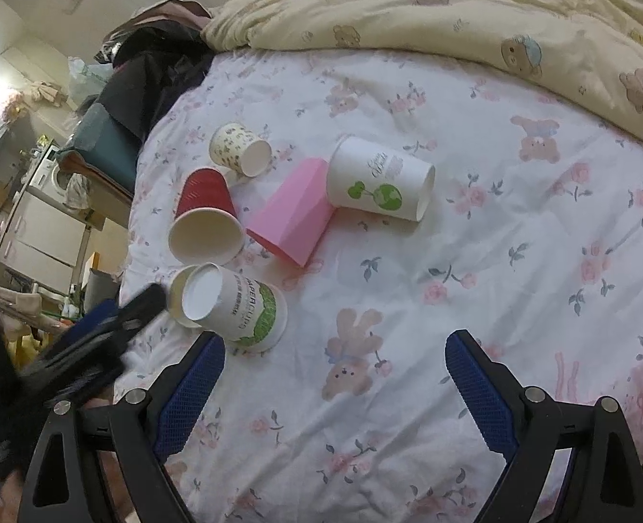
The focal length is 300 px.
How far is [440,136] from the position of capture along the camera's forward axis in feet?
0.882

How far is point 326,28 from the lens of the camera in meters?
0.392

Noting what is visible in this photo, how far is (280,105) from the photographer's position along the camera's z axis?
44.5 centimetres

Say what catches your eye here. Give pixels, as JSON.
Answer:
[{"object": "yellow quilt", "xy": [491, 3]}]

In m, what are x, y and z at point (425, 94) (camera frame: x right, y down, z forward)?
(0.119, -0.193, 0.291)

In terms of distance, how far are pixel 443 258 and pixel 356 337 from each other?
97 millimetres

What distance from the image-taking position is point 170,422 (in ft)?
0.224

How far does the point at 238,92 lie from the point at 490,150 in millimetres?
507

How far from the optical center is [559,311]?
0.159m

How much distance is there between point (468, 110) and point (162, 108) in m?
0.830

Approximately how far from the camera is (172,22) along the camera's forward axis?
2.598ft

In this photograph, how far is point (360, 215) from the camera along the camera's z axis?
287 mm

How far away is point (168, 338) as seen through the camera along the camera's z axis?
0.342 m

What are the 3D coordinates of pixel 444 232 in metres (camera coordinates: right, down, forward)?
(0.105, -0.025, 0.237)

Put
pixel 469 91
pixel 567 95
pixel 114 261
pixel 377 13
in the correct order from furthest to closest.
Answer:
1. pixel 114 261
2. pixel 377 13
3. pixel 469 91
4. pixel 567 95

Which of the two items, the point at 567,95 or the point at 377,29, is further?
the point at 377,29

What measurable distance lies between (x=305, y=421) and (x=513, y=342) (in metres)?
0.174

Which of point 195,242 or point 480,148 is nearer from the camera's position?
point 480,148
